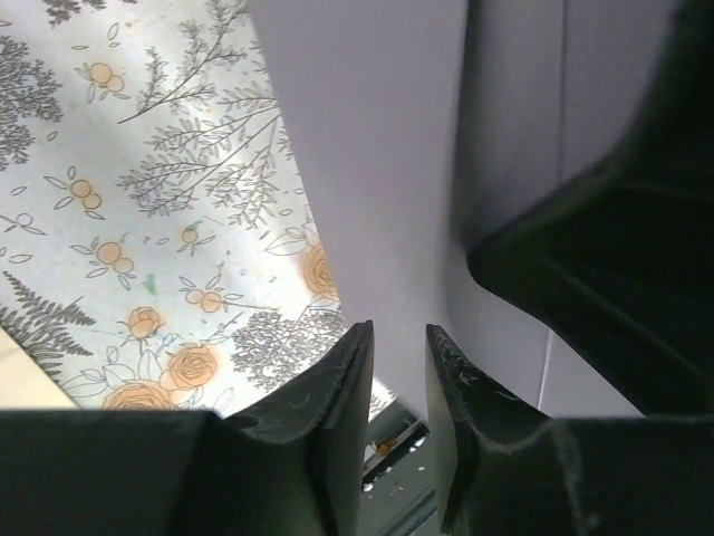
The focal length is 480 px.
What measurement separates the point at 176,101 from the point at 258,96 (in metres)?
0.044

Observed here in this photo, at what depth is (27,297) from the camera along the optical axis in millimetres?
275

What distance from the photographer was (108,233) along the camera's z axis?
27.9cm

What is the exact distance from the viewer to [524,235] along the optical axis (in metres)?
0.111

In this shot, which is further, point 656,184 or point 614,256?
point 614,256

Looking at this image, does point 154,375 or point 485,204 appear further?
point 154,375

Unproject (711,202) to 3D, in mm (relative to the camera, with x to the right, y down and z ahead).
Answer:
(51, -9, 64)

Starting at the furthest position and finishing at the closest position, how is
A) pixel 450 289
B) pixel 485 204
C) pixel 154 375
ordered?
pixel 154 375 > pixel 450 289 > pixel 485 204

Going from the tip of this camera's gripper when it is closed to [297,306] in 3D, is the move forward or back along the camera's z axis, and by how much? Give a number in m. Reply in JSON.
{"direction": "forward", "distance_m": 0.168}

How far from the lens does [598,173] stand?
0.257ft

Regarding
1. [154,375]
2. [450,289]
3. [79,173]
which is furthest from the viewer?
[154,375]

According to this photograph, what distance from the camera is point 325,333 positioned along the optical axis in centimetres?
32.6

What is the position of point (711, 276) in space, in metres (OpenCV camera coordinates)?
(0.057, 0.001, 0.071)

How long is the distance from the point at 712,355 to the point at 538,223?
0.140ft

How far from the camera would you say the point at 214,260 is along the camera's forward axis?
0.974 ft

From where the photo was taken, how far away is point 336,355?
0.368 ft

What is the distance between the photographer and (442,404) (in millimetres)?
90

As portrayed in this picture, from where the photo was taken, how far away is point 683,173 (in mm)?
62

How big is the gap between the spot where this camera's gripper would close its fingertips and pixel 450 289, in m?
0.023

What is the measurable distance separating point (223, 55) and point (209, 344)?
0.169m

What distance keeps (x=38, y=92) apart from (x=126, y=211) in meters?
0.069

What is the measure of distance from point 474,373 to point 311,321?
0.752 feet

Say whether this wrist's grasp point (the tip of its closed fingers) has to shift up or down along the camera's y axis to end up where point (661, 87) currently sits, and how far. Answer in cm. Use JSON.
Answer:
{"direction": "up", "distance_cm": 4.3}

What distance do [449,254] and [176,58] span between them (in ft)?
0.678

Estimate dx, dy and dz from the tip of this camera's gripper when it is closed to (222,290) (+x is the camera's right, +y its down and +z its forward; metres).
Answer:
(-0.094, -0.006, 0.153)

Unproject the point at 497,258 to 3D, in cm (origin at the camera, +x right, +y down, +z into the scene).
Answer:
(3.8, -0.3, 12.7)

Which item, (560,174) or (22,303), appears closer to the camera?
(560,174)
